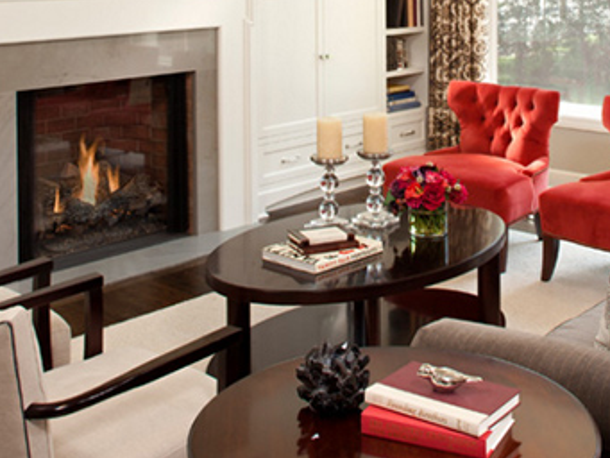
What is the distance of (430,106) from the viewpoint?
706cm

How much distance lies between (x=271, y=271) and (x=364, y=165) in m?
3.35

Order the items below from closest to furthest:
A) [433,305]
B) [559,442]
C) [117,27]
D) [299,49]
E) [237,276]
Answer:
[559,442] → [237,276] → [433,305] → [117,27] → [299,49]

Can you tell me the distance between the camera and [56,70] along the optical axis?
4916mm

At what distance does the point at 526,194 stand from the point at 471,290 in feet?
2.28

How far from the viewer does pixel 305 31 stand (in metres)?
6.15

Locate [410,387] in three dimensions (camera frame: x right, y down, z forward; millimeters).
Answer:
(205, 304, 2006)

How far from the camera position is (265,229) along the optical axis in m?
3.81

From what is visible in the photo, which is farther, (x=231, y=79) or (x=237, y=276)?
(x=231, y=79)

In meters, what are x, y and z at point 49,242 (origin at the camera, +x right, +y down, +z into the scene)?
(-1.26, 0.06, 5.27)

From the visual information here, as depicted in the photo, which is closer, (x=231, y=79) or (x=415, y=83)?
(x=231, y=79)

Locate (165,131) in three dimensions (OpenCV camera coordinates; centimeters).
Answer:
(-75, -53, 565)

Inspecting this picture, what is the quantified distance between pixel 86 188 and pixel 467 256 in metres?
2.62

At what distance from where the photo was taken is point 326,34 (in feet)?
20.6

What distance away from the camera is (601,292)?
4.73 meters

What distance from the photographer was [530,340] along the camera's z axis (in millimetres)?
2296

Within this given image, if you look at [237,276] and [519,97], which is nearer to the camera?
[237,276]

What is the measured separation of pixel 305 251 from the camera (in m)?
3.39

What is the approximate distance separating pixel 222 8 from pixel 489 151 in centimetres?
165

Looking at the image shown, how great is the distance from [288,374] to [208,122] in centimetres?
348

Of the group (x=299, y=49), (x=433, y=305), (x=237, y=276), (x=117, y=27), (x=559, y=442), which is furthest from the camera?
(x=299, y=49)

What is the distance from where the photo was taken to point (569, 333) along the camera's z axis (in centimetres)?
295

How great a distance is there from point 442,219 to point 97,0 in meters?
2.23
